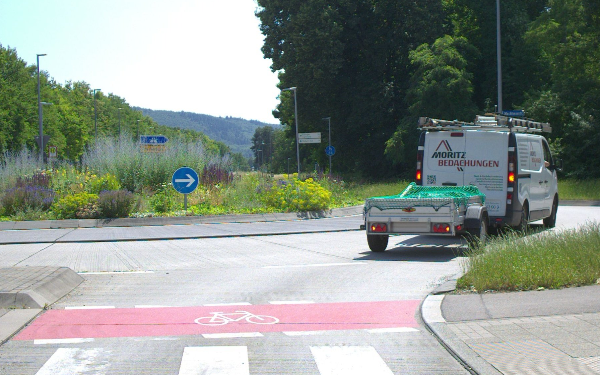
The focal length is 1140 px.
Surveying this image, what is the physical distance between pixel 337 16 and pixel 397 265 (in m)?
54.1

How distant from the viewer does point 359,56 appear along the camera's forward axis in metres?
78.1

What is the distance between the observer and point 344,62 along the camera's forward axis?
68.8 meters

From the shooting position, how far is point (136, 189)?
24042 millimetres

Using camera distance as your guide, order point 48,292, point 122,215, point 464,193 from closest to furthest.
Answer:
1. point 48,292
2. point 464,193
3. point 122,215

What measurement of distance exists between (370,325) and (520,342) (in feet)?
5.33

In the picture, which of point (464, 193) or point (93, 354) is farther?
point (464, 193)

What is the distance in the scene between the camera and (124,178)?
87.7 ft

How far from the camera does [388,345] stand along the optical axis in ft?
30.5

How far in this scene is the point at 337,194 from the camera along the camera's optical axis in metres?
26.3

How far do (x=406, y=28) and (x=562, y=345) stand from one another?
63.4m

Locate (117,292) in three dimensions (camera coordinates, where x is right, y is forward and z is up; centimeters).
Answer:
(-212, 1324, -121)

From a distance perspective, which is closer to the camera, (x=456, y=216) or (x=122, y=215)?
(x=456, y=216)

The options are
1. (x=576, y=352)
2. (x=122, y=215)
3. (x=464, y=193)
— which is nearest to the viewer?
(x=576, y=352)

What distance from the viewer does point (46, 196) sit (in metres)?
24.3

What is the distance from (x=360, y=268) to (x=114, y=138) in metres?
16.5

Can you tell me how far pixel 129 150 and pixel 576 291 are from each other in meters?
20.3

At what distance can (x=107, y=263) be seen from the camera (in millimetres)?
16733

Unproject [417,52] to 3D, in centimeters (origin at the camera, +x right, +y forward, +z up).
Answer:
(736, 7142, 845)

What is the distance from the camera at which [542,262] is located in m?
13.0

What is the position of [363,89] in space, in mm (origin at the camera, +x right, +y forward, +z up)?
(4072, 72605, 6233)

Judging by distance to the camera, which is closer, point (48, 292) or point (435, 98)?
point (48, 292)

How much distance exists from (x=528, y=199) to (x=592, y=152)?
32.9 m
